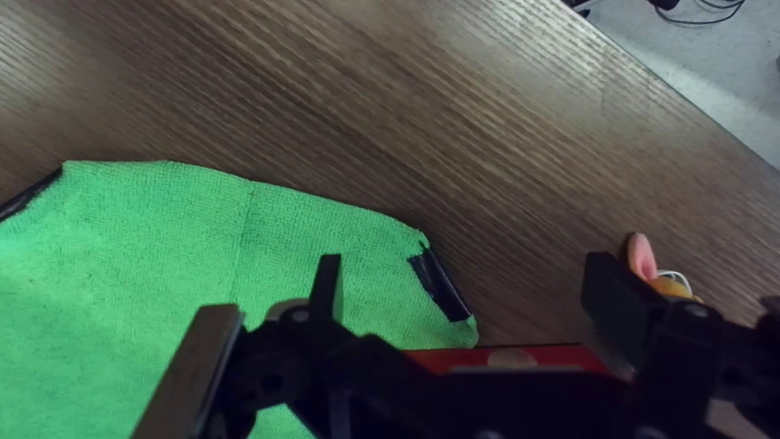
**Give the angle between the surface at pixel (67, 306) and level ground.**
2 degrees

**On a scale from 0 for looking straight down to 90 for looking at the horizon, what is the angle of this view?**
16 degrees

